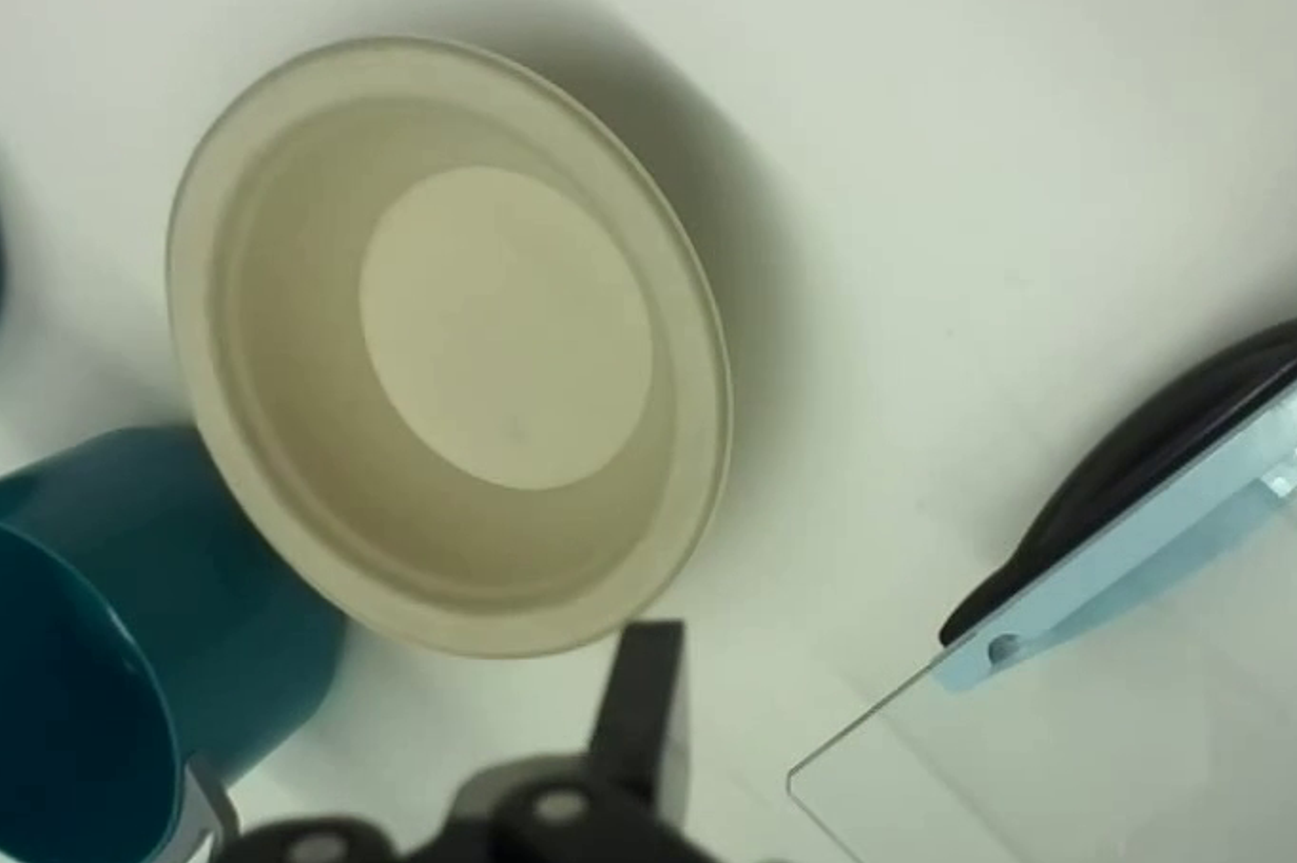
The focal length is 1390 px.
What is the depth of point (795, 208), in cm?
33.1
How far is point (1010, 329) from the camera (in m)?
0.324
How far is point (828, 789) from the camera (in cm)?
39.1
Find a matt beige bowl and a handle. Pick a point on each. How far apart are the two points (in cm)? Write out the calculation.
Matt beige bowl: at (449, 346), depth ≈ 37.7 cm
Handle: at (206, 812), depth ≈ 36.6 cm
Offset in the image plane ≈ 13.8 cm
Depth offset = 37.7 - 36.6 = 1.1 cm
Total distance = sqrt(offset in the image plane^2 + depth offset^2) = sqrt(13.8^2 + 1.1^2) = 13.8 cm
